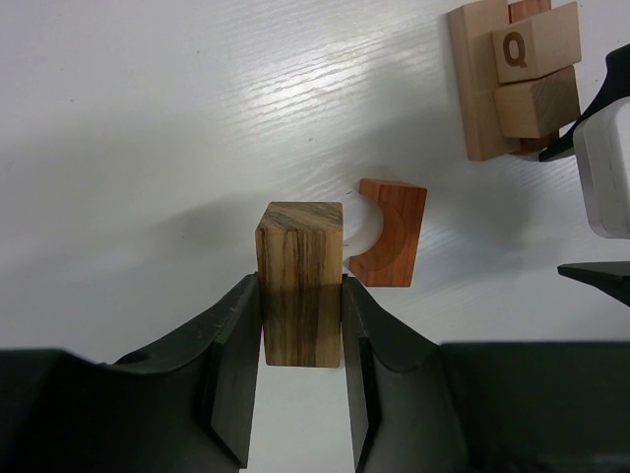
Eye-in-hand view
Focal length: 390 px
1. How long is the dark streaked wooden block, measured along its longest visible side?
Best guess, 6.4 centimetres.
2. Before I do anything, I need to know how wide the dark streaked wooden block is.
Something like 2.9 centimetres.
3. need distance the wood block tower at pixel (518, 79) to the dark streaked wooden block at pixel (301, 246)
That's roughly 17.1 centimetres.
